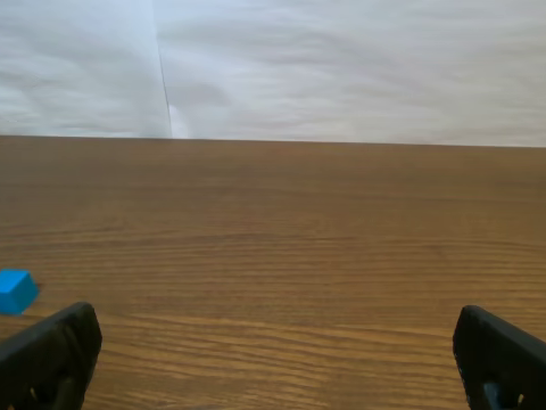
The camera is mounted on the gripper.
What depth would a depth sensor at the camera report for the spot at (232, 105)?
Answer:
about 61.3 cm
How far from the camera would you say the spot at (402, 246) is?
Answer:
about 39.9 cm
What depth would a depth sensor at the camera report for the spot at (223, 178)?
Answer:
about 53.0 cm
Work out how far the spot at (237, 105) is from the camera's viewpoint.
Answer:
about 61.2 cm
Find the depth of the spot at (311, 75).
Answer:
about 57.5 cm
The spot at (154, 193) is further than the spot at (438, 352) by how much?
Answer:
about 20.9 cm
